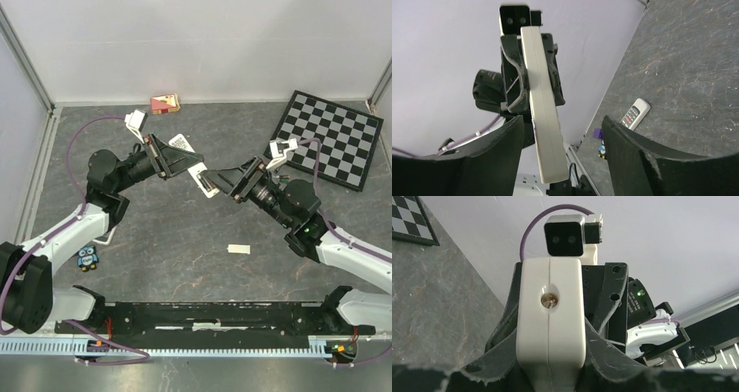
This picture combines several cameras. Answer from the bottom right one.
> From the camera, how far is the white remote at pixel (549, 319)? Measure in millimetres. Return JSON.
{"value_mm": 74}
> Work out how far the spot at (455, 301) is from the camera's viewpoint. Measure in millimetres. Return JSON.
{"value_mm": 598}
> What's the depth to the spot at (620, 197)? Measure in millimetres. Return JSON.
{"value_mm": 709}
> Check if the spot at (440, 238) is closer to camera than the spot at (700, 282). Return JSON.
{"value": true}
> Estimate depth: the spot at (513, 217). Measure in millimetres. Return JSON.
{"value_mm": 731}
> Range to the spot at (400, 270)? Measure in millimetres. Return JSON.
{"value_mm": 484}
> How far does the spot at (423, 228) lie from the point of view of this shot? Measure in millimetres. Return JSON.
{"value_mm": 578}
